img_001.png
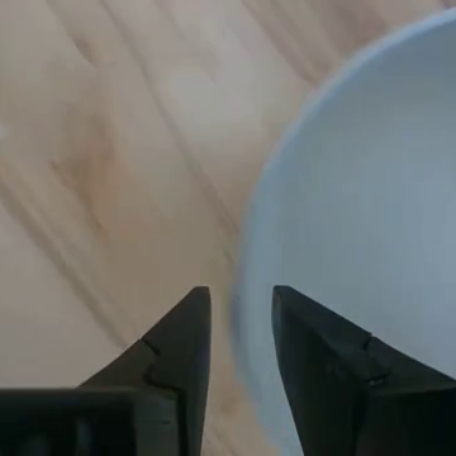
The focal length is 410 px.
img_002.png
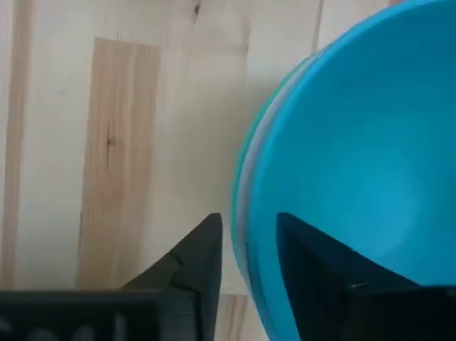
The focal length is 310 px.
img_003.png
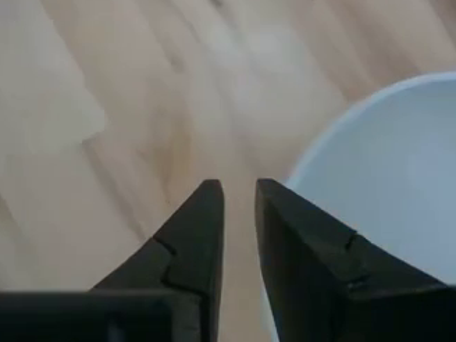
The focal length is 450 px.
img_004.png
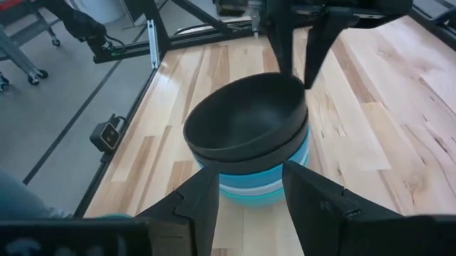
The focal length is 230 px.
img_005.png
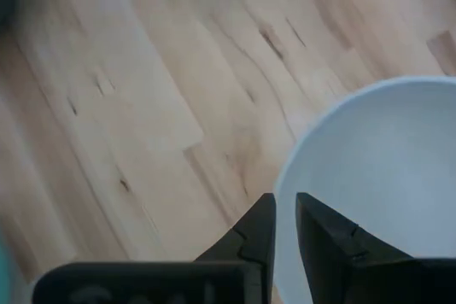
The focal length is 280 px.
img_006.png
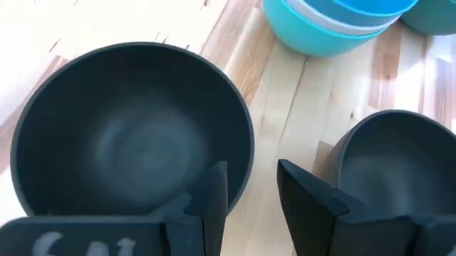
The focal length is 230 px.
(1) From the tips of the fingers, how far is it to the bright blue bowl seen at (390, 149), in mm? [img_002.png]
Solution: 97
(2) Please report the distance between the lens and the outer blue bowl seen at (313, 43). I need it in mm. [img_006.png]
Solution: 238
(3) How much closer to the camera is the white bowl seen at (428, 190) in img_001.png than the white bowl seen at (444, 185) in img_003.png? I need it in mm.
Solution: 37
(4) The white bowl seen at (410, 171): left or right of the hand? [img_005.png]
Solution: right
